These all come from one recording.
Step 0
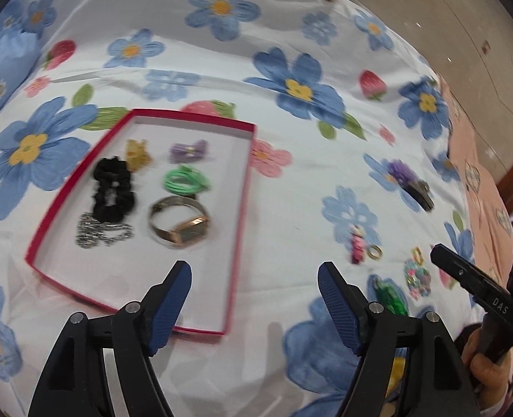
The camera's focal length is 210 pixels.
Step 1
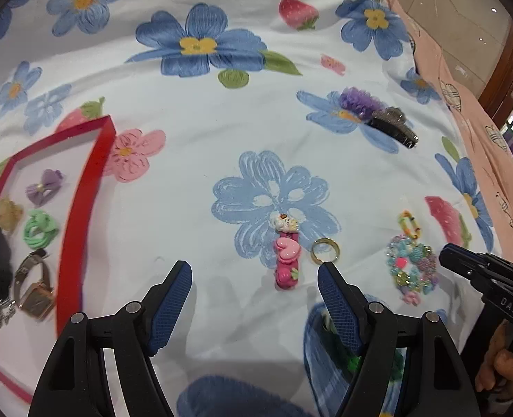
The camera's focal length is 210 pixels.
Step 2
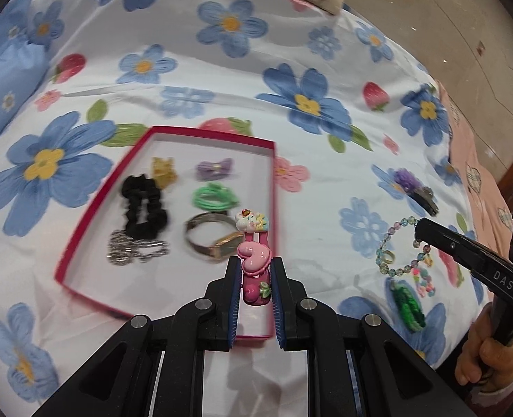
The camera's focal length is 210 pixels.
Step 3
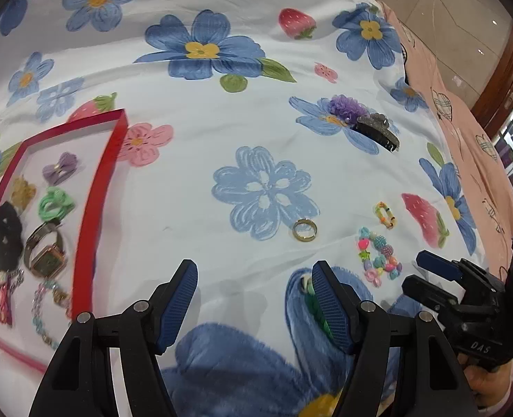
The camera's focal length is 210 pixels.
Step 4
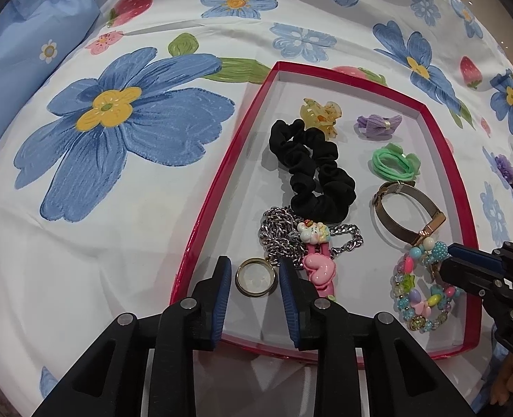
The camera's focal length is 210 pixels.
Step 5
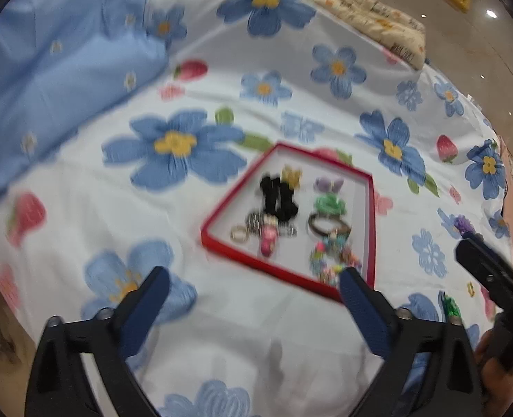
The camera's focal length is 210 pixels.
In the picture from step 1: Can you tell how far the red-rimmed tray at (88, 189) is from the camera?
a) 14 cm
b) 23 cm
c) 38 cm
a

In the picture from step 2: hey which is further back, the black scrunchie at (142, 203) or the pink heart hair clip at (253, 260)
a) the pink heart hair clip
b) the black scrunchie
b

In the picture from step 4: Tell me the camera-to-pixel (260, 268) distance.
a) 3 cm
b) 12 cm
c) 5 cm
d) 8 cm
b

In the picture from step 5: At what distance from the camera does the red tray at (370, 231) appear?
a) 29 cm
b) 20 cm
a

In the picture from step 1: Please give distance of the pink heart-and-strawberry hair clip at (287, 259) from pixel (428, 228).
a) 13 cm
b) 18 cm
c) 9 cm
b

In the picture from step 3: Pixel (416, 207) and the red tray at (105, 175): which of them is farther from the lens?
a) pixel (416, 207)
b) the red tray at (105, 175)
a

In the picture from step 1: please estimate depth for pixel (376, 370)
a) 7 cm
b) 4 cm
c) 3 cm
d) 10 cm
b

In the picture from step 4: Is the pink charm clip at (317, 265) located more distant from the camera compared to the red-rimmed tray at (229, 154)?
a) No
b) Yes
a

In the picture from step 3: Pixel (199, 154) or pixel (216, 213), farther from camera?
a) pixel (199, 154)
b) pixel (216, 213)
a

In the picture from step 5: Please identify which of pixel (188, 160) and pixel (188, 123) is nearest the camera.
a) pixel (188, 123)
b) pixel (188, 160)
b

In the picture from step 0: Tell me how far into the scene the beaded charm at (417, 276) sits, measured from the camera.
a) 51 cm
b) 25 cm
b

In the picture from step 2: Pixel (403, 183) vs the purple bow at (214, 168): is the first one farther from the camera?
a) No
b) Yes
b

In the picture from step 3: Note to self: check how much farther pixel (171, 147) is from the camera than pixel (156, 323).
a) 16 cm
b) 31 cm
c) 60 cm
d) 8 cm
a

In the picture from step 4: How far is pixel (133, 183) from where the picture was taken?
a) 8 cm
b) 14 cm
b

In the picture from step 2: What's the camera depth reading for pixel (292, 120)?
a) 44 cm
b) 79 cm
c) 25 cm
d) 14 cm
a

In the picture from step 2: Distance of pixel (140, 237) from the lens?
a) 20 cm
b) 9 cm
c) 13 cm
a

